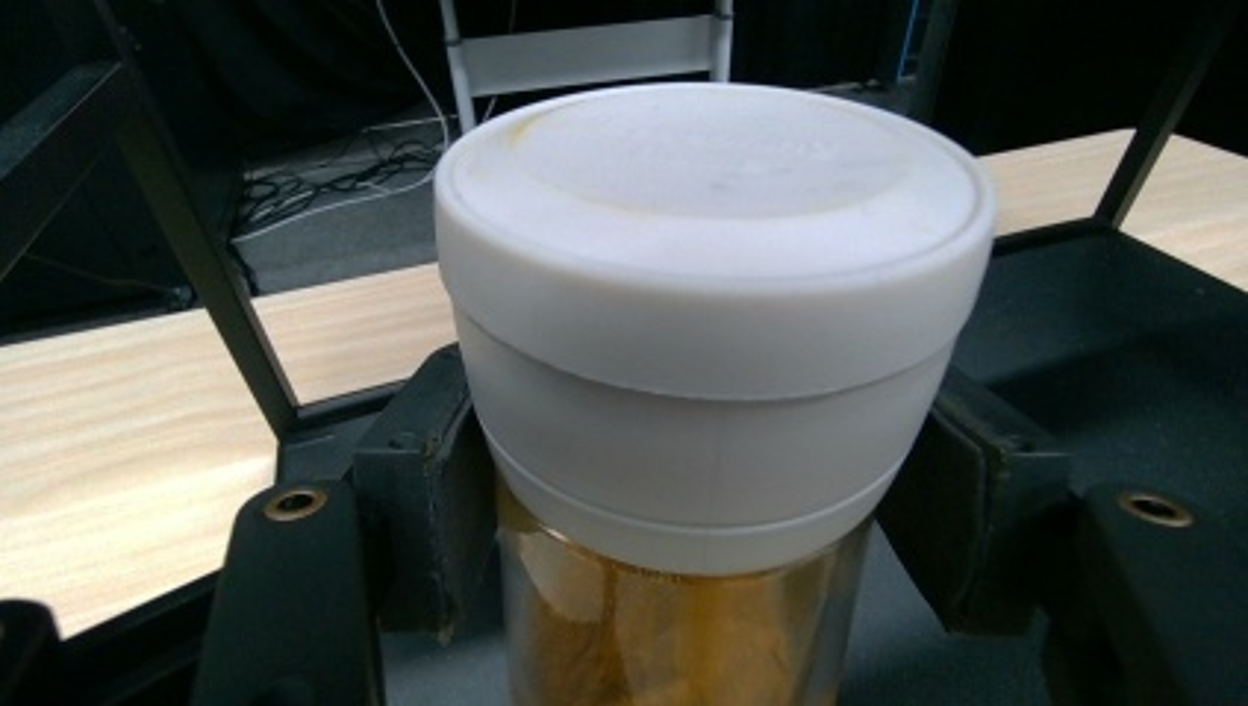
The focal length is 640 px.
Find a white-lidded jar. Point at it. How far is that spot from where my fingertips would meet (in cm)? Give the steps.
Where the fingertips would meet: at (682, 390), depth ≈ 11.2 cm
White-lidded jar: at (716, 239), depth ≈ 5.4 cm
Forward = object depth − fingertip depth = 5.4 − 11.2 = -5.8 cm
Right of the fingertips ≈ -0.3 cm
Down from the fingertips ≈ -1.6 cm
Straight-line distance = √(forward² + right² + down²) = √((-5.8)² + (-0.3)² + (-1.6)²) = 6.0 cm
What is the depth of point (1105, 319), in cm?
26.5
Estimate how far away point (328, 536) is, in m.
0.06
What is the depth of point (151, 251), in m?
1.31
